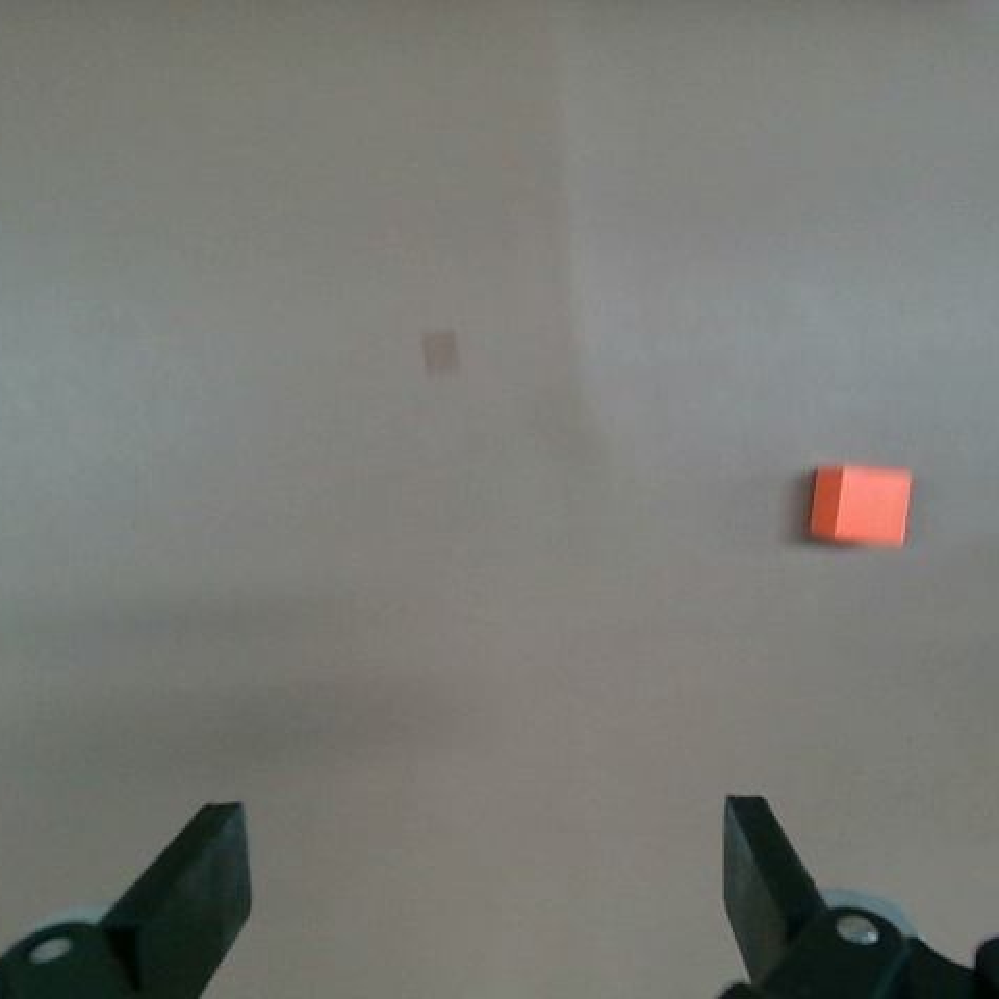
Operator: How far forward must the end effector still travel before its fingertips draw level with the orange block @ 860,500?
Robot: The orange block @ 860,500: 0.387 m.
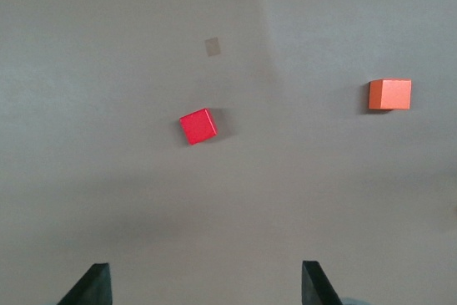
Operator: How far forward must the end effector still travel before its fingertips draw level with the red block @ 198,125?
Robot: The red block @ 198,125: 0.376 m.
